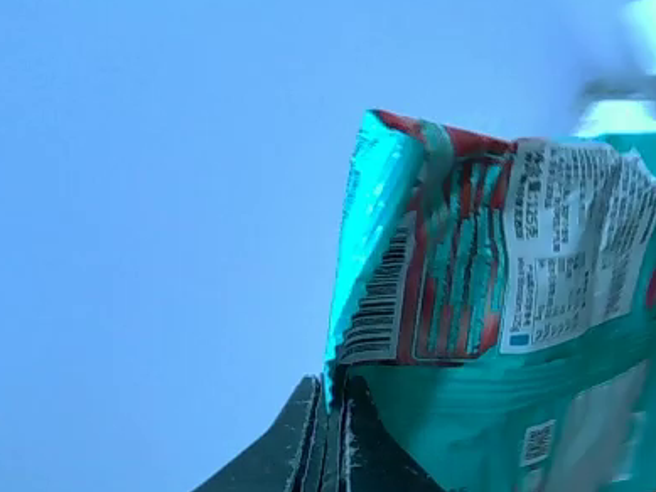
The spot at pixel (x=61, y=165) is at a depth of 23.3 inches.
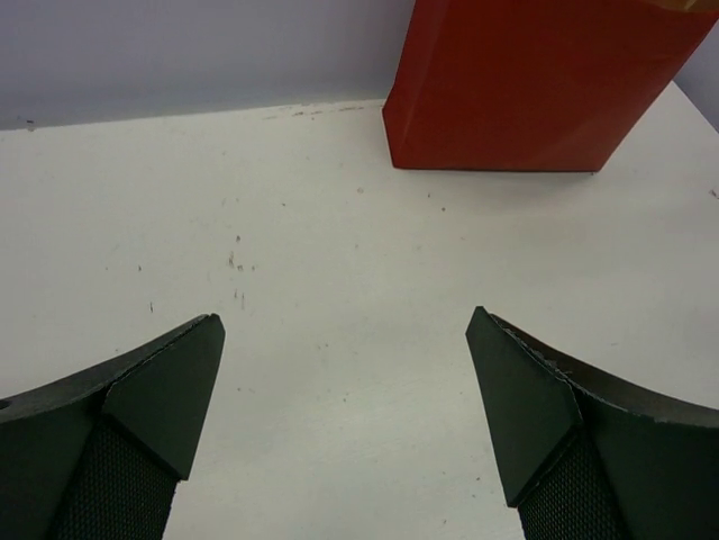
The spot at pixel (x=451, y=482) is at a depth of 15.9 inches.
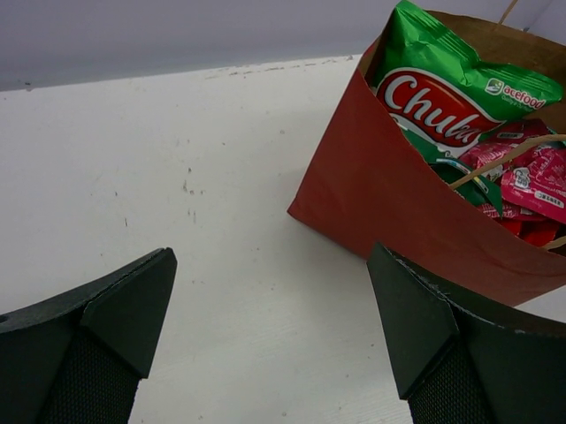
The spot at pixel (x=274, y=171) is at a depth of 20.9 inches.
